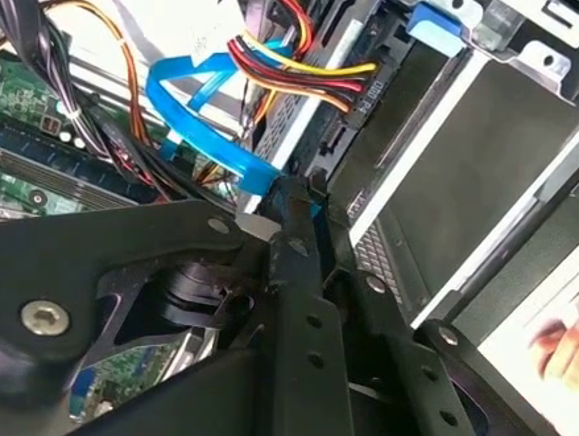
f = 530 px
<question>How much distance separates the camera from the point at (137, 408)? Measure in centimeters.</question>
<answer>6.8 cm.</answer>
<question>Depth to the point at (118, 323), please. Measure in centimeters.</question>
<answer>10.0 cm.</answer>
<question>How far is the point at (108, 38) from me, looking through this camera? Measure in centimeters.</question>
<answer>30.1 cm.</answer>
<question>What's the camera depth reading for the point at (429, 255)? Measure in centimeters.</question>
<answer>26.2 cm.</answer>
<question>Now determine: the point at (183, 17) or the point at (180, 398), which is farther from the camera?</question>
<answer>The point at (183, 17).</answer>
